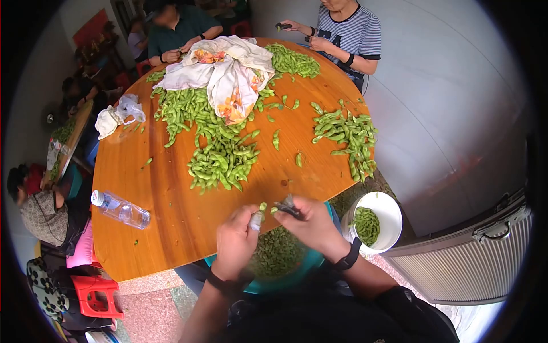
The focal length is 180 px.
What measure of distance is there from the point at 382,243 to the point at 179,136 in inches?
44.71

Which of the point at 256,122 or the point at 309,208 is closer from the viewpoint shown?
the point at 309,208

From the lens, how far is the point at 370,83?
0.934 m

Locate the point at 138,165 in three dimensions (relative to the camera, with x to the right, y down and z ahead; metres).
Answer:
(-0.446, -0.018, 0.468)

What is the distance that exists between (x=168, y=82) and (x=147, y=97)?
31.4cm

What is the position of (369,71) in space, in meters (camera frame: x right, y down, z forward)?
(0.501, -0.505, 0.683)

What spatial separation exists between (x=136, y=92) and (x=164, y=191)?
0.777m

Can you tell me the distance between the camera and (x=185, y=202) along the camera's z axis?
40.1 cm

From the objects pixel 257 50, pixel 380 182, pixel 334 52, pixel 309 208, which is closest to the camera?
pixel 309 208

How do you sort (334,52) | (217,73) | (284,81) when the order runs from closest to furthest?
1. (217,73)
2. (284,81)
3. (334,52)

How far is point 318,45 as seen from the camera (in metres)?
0.663

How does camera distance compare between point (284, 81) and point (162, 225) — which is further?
point (284, 81)

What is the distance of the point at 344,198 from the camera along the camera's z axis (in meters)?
1.210

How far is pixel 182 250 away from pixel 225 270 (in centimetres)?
14.9

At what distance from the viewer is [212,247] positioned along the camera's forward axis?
35.0cm

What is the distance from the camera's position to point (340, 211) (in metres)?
1.142

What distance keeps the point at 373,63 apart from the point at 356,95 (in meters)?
0.342

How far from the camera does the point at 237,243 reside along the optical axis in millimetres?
270

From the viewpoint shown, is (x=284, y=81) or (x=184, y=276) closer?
(x=184, y=276)

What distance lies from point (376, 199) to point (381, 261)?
0.579 m

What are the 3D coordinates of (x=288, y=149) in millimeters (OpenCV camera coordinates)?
(47, -56, 451)

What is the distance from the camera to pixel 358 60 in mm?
650

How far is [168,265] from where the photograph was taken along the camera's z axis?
1.070 feet
